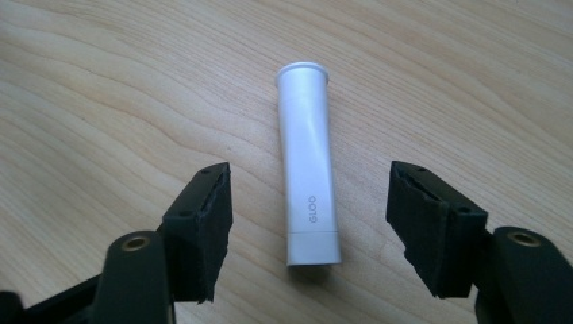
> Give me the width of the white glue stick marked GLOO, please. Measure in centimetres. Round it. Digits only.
2
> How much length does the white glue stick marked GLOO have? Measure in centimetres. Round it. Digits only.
9
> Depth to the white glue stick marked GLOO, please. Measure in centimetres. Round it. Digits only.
12
